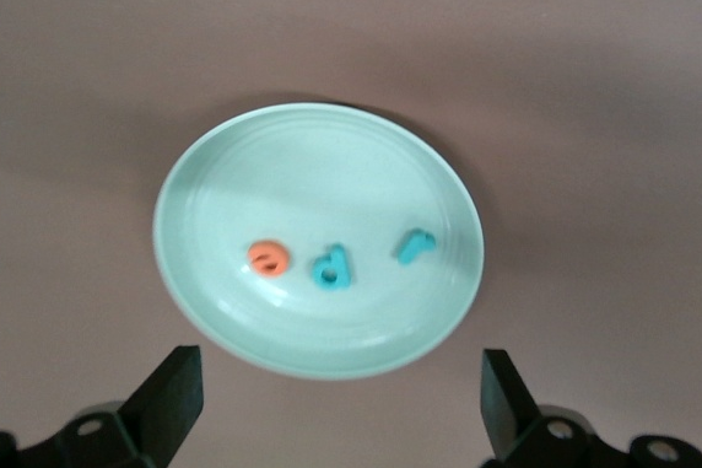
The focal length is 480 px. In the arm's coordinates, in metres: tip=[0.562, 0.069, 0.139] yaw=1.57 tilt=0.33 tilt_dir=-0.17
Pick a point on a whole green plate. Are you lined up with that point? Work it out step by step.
Whole green plate: pixel (227, 198)
Spot straight below the gripper: (369, 187)
Error right in the picture ≈ -0.088 m
Error up in the picture ≈ -0.007 m
Picture right, in the arm's axes = (cos(yaw), sin(yaw)) = (cos(1.57), sin(1.57)) = (0.001, 1.000)
Picture up, in the arm's axes = (-sin(yaw), cos(yaw)) = (-1.000, 0.001)
Move = error right × picture right + error up × picture up = -0.088 × (0.001, 1.000) + (-0.007) × (-1.000, 0.001) = (0.007, -0.088) m
New position = tip + move = (0.562, 0.069) + (0.007, -0.088) = (0.569, -0.019) m
Distance to move = √(0.007² + (-0.088)²) = 0.088 m
Lined up (within 0.02 m)? 0.088 ≥ 0.02, so no
